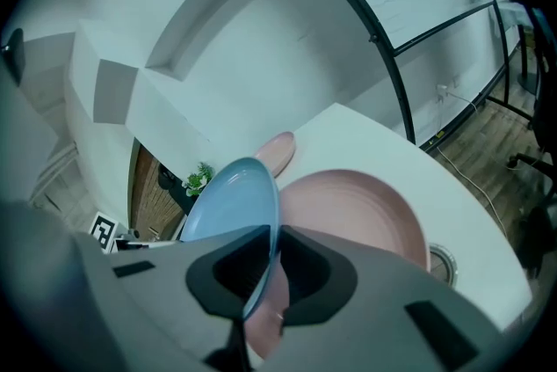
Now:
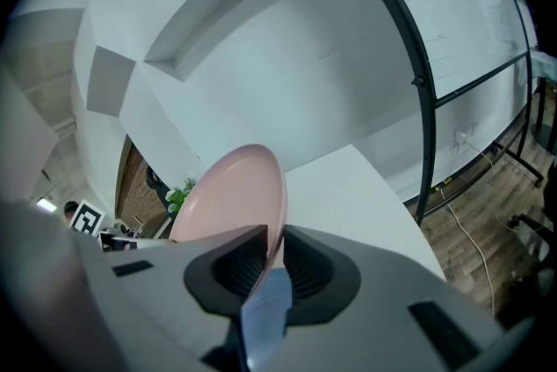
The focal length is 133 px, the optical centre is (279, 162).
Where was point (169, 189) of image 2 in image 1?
[182, 181]
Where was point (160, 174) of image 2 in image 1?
[172, 169]
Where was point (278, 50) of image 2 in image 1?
[262, 40]
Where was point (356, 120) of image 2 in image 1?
[339, 87]
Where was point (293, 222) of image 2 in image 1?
[298, 162]
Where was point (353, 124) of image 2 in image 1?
[337, 91]
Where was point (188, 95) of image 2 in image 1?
[189, 92]
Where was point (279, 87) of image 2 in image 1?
[268, 70]
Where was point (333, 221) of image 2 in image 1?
[327, 149]
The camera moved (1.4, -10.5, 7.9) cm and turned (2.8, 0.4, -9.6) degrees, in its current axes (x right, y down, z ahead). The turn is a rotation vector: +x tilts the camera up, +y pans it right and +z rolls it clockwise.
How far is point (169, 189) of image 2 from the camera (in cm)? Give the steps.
Same point in image 1: (182, 181)
Lens distortion: too large to triangulate
Depth ≈ 65.1 cm
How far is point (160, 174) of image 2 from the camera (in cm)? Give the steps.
Same point in image 1: (172, 169)
Lens distortion: too large to triangulate
Depth ≈ 59.9 cm
